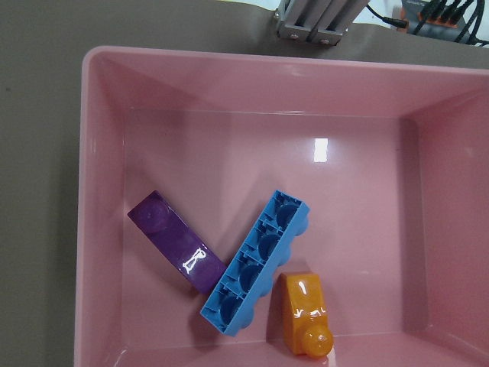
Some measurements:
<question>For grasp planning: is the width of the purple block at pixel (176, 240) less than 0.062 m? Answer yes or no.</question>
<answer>yes</answer>
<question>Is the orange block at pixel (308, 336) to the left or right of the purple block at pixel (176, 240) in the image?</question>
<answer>right</answer>
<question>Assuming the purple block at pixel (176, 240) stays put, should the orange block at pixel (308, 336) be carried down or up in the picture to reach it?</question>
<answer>up</answer>
